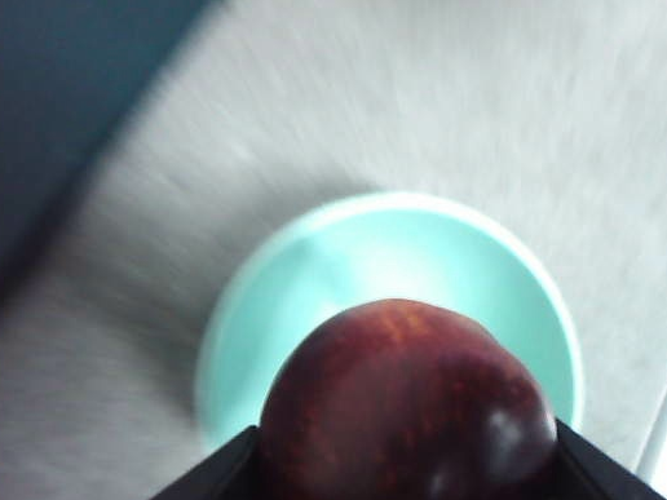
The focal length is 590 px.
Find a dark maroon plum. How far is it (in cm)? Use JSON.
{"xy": [406, 433], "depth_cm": 9.8}
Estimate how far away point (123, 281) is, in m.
0.217
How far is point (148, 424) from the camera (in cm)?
21.3
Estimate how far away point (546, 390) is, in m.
0.205
